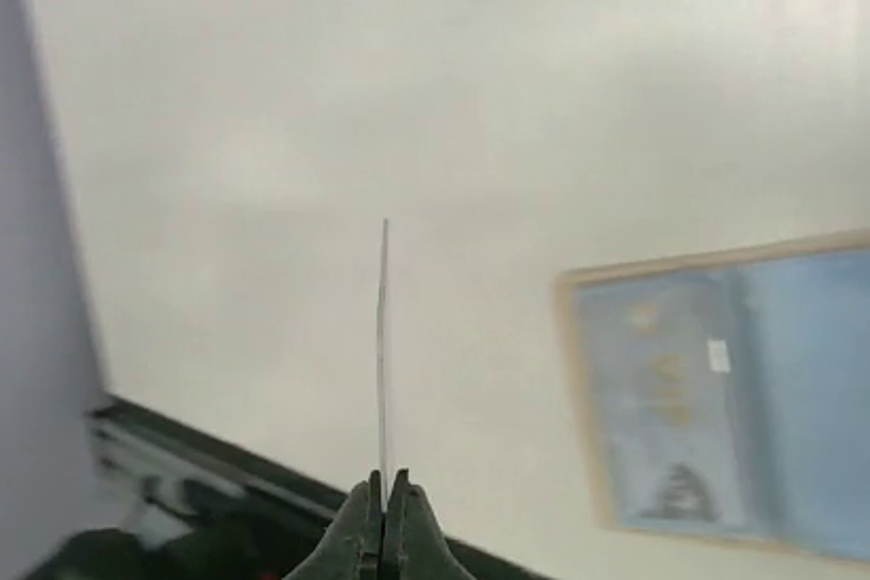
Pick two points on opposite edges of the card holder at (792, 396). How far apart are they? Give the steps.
Real size: about 10.1 cm
Opposite edges: (813, 239), (858, 560)
Size in the image = sqrt((858 - 813)^2 + (560 - 239)^2) = 324 px
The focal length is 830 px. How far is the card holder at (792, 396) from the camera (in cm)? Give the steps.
Depth = focal length * real size / size in the image = 830 * 10.1 / 324 = 25.9 cm
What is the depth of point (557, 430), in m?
0.348
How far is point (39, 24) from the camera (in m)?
0.649
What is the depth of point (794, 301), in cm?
25.3
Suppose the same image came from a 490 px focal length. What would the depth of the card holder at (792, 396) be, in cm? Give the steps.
Depth = focal length * real size / size in the image = 490 * 10.1 / 324 = 15.3 cm
